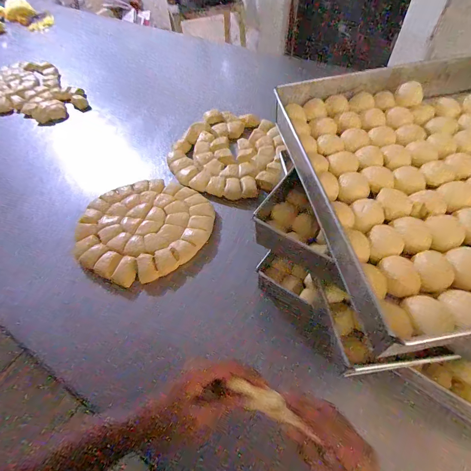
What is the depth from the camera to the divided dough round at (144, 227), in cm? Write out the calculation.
Edge pixels: (74, 233), (212, 233)
Physical size across the view ≈ 29.5 cm
Apparent size = 212 - 74 = 138 px
Focal length ≈ 290 px
Distance = focal length · physical size / apparent size = 290 · 29.5 / 138 = 62.0 cm
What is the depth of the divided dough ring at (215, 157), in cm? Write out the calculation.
Edge pixels: (166, 156), (280, 157)
Physical size across the view ≈ 29.2 cm
Apparent size = √((280 - 166)² + (157 - 156)²) = 114 px
Distance = focal length · physical size / apparent size = 290 · 29.2 / 114 = 74.3 cm
